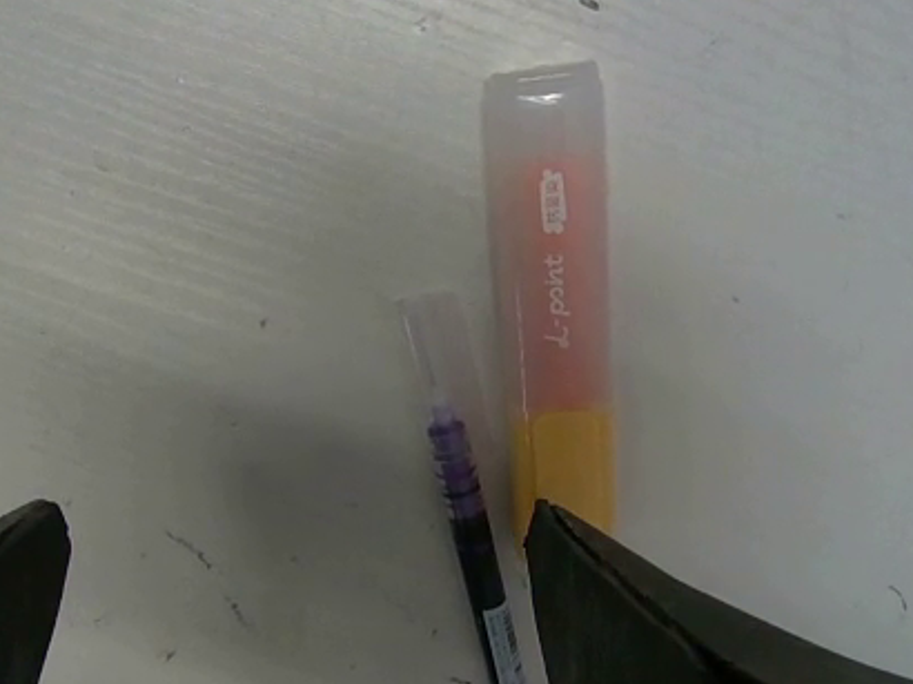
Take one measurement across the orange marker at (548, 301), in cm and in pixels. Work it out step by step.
Physical size ≈ 2.4 cm
Opposite edges: (500, 304), (607, 299)
Apparent size = √((607 − 500)² + (304 − 299)²) = 107 px
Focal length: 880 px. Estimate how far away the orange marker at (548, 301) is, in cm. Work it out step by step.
Depth = focal length × physical size / apparent size = 880 × 2.4 / 107 = 19.7 cm
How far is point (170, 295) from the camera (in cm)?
20.8
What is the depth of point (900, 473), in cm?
21.4
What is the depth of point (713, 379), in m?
0.21
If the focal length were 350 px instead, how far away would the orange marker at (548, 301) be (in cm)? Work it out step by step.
Depth = focal length × physical size / apparent size = 350 × 2.4 / 107 = 7.9 cm
